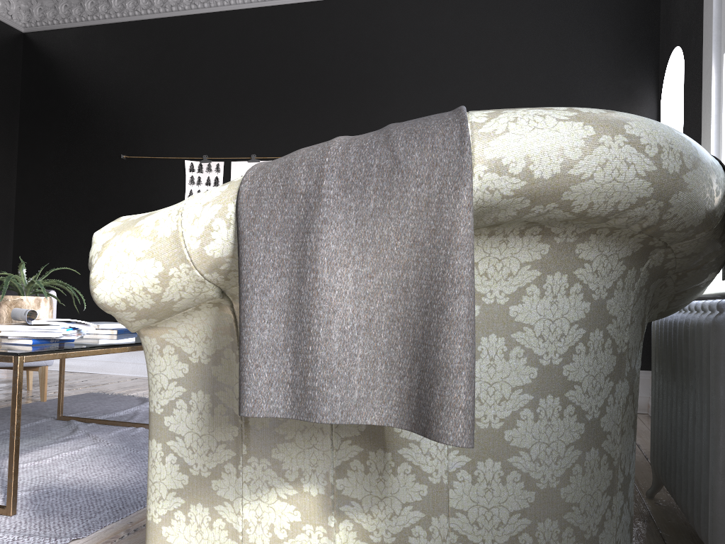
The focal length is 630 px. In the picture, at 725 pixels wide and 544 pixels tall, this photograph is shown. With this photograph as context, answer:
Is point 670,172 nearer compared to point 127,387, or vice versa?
point 670,172

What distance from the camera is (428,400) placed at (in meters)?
0.98

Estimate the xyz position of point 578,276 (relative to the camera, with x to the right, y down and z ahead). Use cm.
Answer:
(42, -2, 121)

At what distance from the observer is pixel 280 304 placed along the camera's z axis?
1.03 metres

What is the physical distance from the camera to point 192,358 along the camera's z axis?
4.33 feet

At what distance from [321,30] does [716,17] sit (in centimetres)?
368

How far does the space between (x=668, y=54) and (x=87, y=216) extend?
539 centimetres

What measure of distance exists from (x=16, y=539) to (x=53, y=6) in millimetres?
6192

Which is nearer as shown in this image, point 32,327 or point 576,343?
point 576,343

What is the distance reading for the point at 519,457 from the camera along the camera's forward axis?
47.0 inches

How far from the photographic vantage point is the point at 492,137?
1.00 meters

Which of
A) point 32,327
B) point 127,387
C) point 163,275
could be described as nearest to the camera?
point 163,275

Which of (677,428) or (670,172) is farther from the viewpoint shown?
(677,428)

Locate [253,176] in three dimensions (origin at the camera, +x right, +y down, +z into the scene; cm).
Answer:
(-19, -19, 108)

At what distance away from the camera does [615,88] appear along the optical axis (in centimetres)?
499

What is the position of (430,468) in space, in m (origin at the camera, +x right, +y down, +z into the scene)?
(0.13, 0.35, 1.20)

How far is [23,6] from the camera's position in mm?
6584

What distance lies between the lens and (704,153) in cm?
114

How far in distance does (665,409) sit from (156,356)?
75.4 inches

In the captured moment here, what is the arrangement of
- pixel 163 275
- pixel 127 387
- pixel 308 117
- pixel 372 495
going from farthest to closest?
pixel 308 117 → pixel 127 387 → pixel 372 495 → pixel 163 275

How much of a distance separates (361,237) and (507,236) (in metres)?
0.29

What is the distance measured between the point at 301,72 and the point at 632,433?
499cm

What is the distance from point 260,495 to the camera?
4.19 ft
